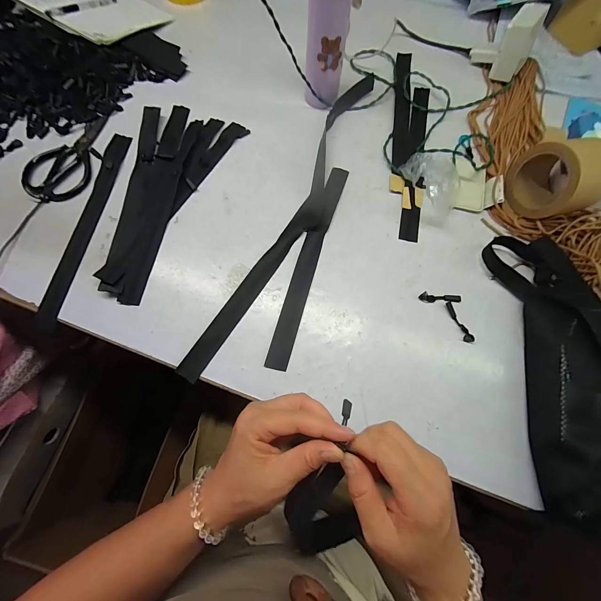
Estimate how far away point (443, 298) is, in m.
0.423
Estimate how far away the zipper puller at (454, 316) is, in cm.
41.7
